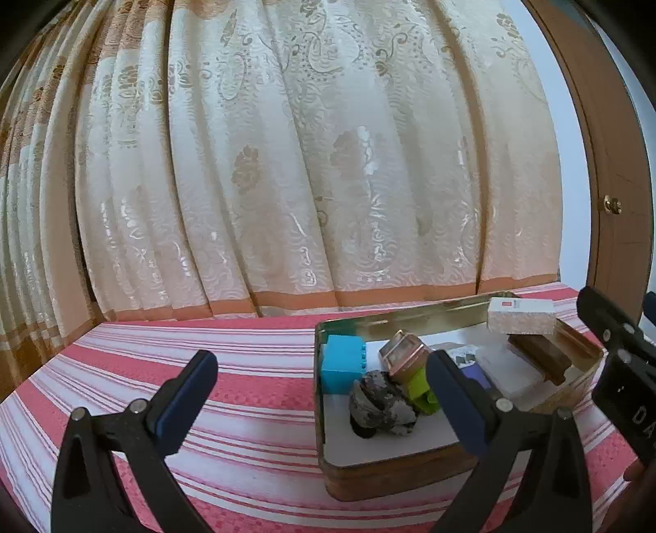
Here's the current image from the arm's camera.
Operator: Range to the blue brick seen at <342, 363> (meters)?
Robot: Estimated at 0.234m.
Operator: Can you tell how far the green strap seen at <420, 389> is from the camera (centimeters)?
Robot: Around 18.3cm.
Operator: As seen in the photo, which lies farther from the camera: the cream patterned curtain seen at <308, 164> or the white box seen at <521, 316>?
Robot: The cream patterned curtain, I'd say.
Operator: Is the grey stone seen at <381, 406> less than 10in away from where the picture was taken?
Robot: Yes.
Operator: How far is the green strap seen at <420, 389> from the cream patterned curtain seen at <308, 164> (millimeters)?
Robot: Best guess: 356mm.
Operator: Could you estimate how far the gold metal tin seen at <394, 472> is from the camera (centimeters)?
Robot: 11.1cm, roughly.
